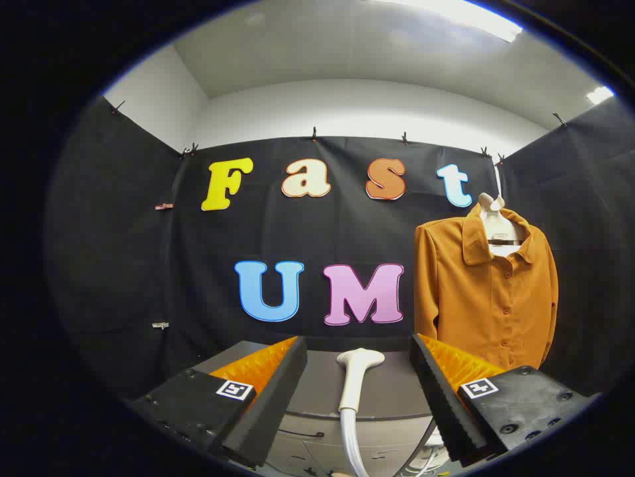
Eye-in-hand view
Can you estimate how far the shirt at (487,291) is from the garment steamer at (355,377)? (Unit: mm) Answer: 345 millimeters
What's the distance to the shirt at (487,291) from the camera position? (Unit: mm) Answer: 343 millimeters
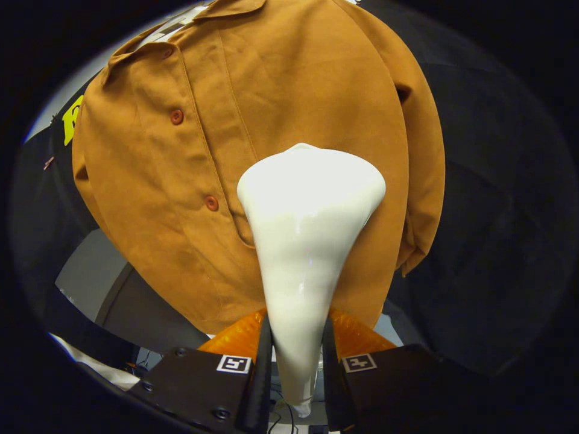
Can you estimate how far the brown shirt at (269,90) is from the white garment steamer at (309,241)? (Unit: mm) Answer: 121 millimeters
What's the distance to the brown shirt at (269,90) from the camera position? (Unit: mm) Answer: 111 millimeters
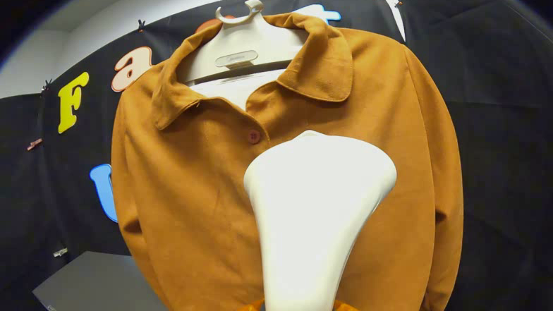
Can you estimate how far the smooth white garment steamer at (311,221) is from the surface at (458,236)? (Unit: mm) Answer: 217 millimeters
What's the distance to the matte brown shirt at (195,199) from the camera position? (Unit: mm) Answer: 234 millimeters
